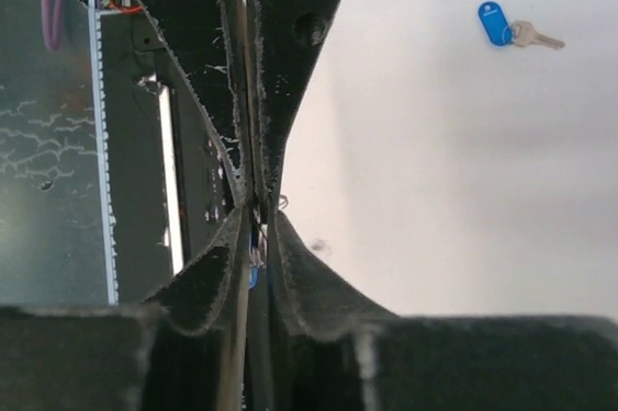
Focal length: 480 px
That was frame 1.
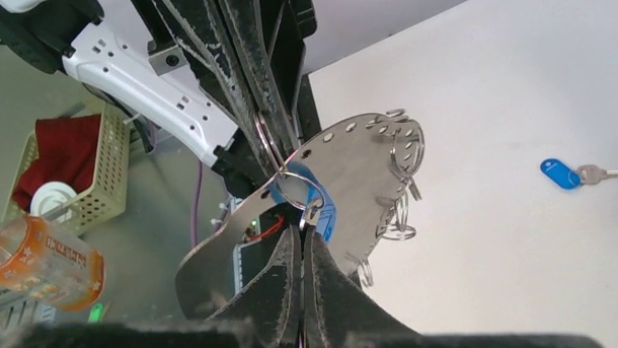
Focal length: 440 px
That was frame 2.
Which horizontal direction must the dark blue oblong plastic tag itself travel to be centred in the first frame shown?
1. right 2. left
2.
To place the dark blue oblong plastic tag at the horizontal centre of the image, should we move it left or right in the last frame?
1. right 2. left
2.
